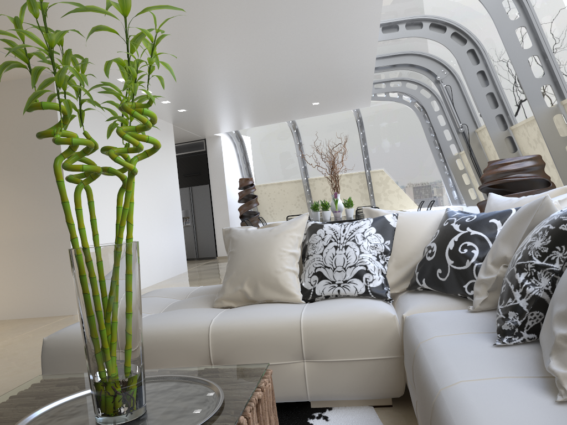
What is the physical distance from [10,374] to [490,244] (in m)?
3.40

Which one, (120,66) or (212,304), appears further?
(212,304)

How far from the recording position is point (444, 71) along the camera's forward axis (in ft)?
24.8

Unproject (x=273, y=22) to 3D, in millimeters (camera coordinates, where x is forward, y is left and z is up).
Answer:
(4975, 98, 1927)

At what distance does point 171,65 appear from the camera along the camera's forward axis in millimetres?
6018

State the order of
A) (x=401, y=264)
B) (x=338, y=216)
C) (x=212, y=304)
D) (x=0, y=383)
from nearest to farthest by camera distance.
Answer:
(x=401, y=264), (x=212, y=304), (x=0, y=383), (x=338, y=216)

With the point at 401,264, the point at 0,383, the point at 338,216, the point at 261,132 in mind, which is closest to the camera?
the point at 401,264

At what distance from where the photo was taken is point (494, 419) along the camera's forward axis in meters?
1.10

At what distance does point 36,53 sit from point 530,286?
167cm

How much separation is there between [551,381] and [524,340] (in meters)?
0.29

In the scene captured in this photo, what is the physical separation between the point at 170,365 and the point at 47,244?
165 inches

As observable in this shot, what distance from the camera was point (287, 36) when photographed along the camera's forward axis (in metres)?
5.41

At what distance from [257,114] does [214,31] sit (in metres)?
4.45

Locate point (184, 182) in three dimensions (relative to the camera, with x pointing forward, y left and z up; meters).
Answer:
(12.05, 2.44, 0.74)

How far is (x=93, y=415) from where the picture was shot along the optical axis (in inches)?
59.2

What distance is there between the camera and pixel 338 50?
607 centimetres

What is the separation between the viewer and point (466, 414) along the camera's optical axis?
1.16m

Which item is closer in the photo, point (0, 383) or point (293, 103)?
point (0, 383)

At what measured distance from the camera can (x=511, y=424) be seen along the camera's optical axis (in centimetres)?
106

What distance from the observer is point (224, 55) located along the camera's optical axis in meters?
5.85

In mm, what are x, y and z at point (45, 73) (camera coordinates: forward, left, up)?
(5835, 2826, 1655)

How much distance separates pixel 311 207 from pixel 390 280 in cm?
634

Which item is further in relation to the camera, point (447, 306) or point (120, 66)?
point (447, 306)
